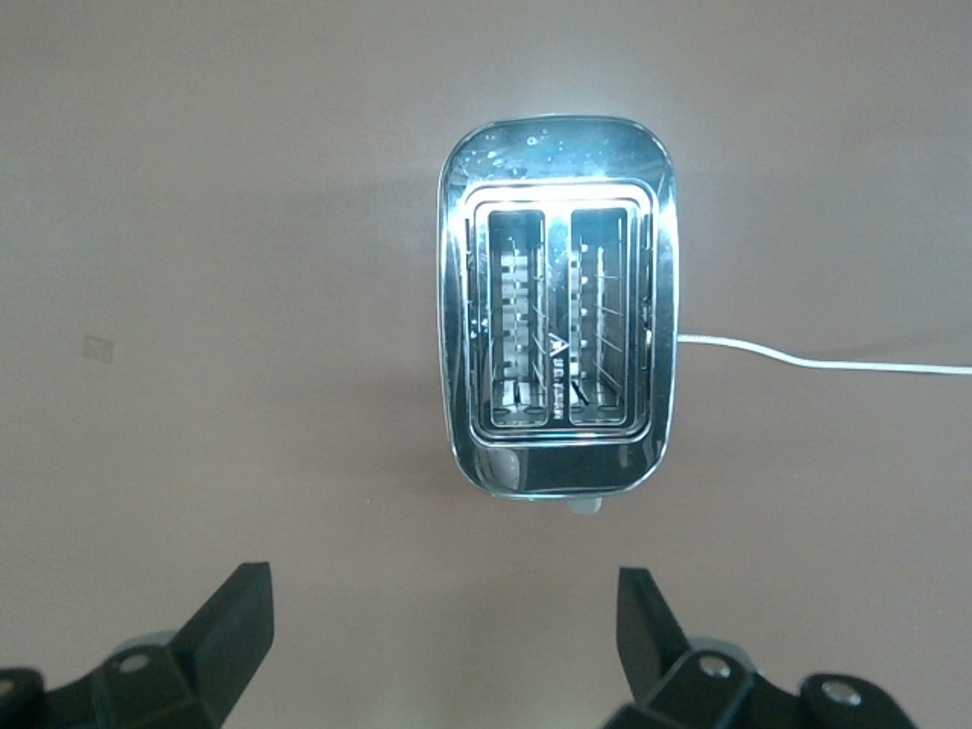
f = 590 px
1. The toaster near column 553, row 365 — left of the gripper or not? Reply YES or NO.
NO.
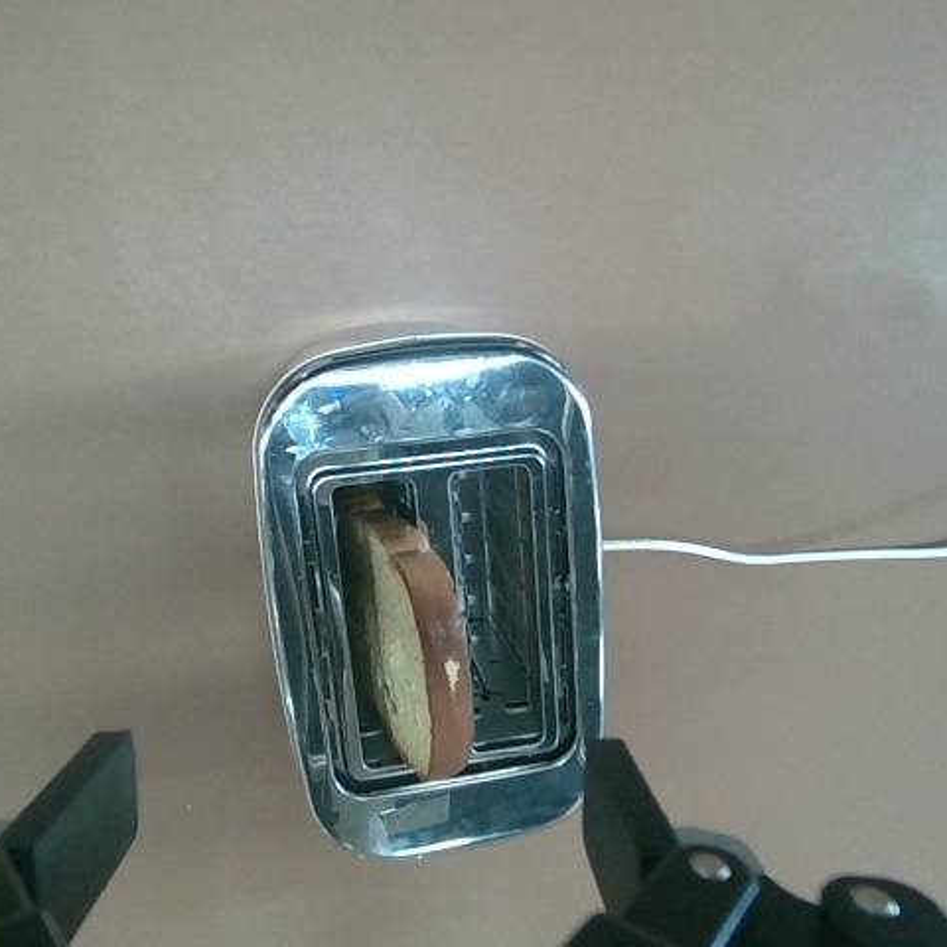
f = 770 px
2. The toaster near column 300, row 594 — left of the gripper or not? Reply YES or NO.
YES.
